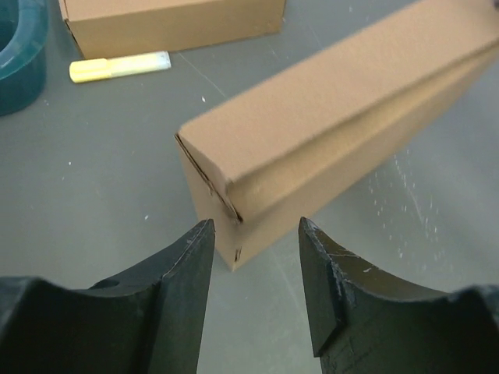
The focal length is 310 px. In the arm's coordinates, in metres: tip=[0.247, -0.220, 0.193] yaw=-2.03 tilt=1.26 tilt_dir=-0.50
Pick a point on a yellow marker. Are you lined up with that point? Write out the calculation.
Yellow marker: pixel (97, 69)
Where the gripper would land, going straight down: (237, 270)
Error right in the picture ≈ -0.173 m
Error up in the picture ≈ 0.226 m
Picture right, in the arm's axes = (cos(yaw), sin(yaw)) = (cos(-2.03), sin(-2.03)) = (-0.443, -0.896)
Picture up, in the arm's axes = (-sin(yaw), cos(yaw)) = (0.896, -0.443)
Move = error right × picture right + error up × picture up = -0.173 × (-0.443, -0.896) + 0.226 × (0.896, -0.443) = (0.279, 0.055) m
New position = tip + move = (0.247, -0.220) + (0.279, 0.055) = (0.526, -0.165) m
Distance to move = √(0.279² + 0.055²) = 0.284 m
Lined up (within 0.02 m)? 0.284 ≥ 0.02, so no
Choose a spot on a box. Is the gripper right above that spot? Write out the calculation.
Box: pixel (107, 27)
Where the gripper would land, going straight down: (237, 270)
Error right in the picture ≈ -0.156 m
Error up in the picture ≈ 0.257 m
Picture right, in the arm's axes = (cos(yaw), sin(yaw)) = (cos(-2.03), sin(-2.03)) = (-0.443, -0.896)
Picture up, in the arm's axes = (-sin(yaw), cos(yaw)) = (0.896, -0.443)
Move = error right × picture right + error up × picture up = -0.156 × (-0.443, -0.896) + 0.257 × (0.896, -0.443) = (0.299, 0.026) m
New position = tip + move = (0.247, -0.220) + (0.299, 0.026) = (0.546, -0.194) m
Distance to move = √(0.299² + 0.026²) = 0.300 m
Lined up (within 0.02 m)? 0.300 ≥ 0.02, so no
